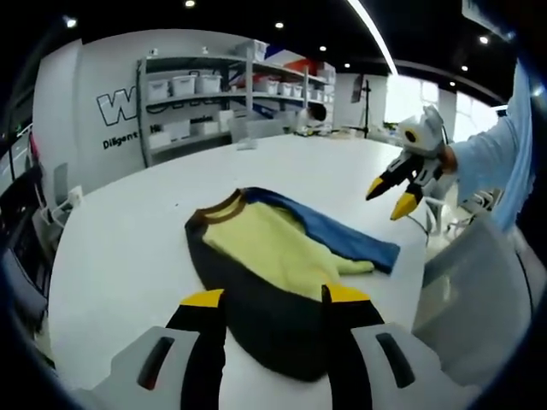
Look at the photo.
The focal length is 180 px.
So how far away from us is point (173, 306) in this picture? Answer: 0.7 feet
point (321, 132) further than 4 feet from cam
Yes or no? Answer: yes
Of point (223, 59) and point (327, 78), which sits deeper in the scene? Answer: point (327, 78)
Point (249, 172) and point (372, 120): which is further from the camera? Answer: point (372, 120)
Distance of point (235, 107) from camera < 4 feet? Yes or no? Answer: no
